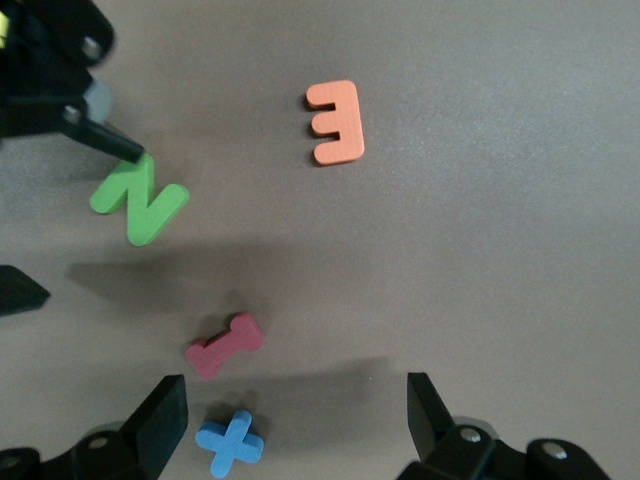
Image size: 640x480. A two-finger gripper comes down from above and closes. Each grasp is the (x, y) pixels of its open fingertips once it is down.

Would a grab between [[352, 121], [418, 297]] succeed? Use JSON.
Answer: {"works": false, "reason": "finger_hits_object"}

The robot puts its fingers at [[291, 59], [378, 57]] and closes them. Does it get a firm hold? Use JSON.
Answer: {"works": false, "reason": "misses"}

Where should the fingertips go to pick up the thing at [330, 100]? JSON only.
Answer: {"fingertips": [[286, 132], [386, 118]]}

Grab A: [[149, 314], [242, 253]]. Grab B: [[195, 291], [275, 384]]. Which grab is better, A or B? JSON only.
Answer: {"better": "B", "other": "misses"}

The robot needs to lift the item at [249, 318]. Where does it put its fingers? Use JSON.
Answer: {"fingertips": [[175, 377], [282, 306]]}

